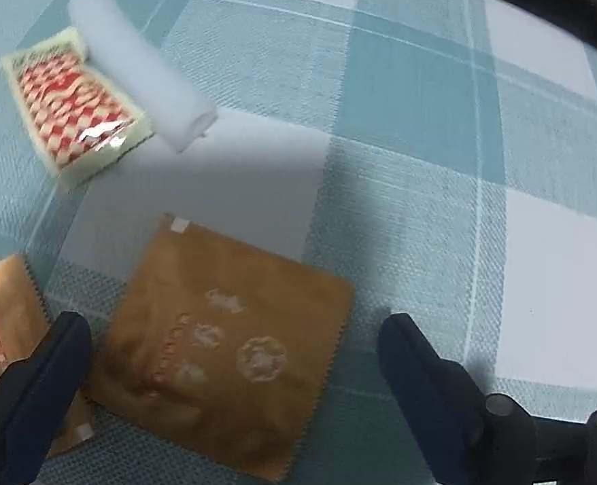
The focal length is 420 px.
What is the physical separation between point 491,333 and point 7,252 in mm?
163

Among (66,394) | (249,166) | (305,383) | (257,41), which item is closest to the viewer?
(66,394)

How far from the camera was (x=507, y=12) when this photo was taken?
191 millimetres

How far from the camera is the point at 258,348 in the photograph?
11.5 centimetres

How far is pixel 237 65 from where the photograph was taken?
0.152m

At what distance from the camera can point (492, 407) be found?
76 mm

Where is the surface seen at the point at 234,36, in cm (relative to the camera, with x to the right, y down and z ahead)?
(-2.5, -8.6, 15.8)

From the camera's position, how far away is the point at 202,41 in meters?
0.155

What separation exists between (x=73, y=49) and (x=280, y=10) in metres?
0.092

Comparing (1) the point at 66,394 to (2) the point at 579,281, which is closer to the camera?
(1) the point at 66,394

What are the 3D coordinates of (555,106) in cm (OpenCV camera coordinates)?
(12.9, -6.2, 17.0)

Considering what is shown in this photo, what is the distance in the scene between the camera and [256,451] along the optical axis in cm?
10.6

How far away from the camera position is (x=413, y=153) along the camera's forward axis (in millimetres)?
148

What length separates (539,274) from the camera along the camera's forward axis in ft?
0.452

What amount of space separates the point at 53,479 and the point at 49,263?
0.070m

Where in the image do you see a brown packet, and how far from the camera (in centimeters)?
(226, 344), 11.4 centimeters

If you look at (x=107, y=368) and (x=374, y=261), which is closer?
(x=107, y=368)

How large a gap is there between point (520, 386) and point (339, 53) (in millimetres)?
145
